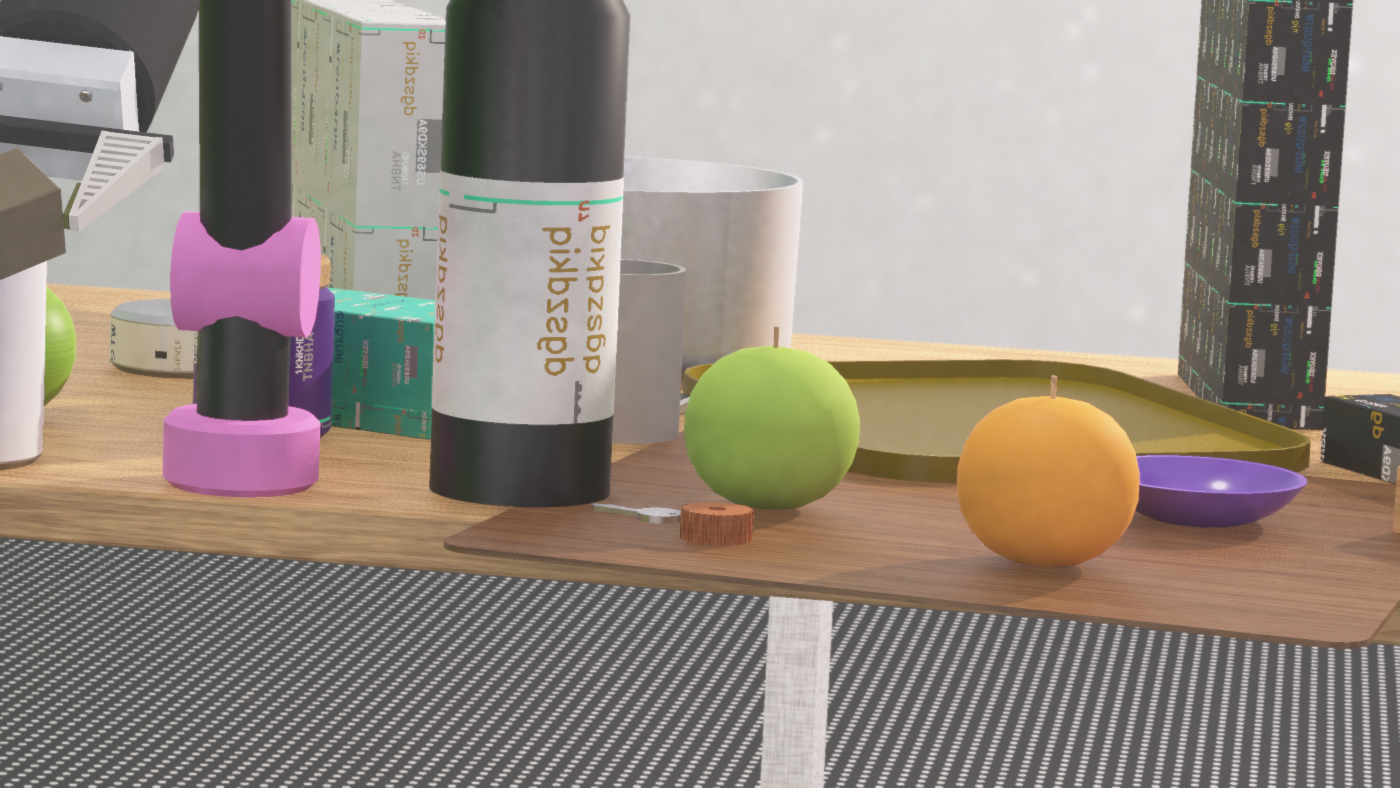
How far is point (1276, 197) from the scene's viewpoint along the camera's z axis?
2220 millimetres

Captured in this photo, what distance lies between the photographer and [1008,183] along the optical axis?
18.272 ft

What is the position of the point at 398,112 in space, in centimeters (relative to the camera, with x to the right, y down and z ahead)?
(-17.0, -15.8, 222.8)

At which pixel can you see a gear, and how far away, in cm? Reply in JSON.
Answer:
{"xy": [716, 523], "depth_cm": 180.7}

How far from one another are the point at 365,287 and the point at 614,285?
0.38 metres

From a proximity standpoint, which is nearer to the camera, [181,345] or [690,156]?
[181,345]

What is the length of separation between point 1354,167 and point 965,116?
54.6cm

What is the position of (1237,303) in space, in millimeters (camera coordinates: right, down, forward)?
(303, -51, 2229)

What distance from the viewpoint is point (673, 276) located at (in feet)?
6.80

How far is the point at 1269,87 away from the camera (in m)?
2.21

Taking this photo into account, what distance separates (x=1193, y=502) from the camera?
188.4cm

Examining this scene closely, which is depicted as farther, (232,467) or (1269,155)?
(1269,155)

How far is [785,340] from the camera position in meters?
2.34

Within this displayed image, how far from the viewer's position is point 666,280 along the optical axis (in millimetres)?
2068

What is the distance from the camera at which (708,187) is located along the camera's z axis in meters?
2.44

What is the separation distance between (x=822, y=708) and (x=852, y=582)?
2.26 metres

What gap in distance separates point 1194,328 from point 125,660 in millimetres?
2828

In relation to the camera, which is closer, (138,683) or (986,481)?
(986,481)
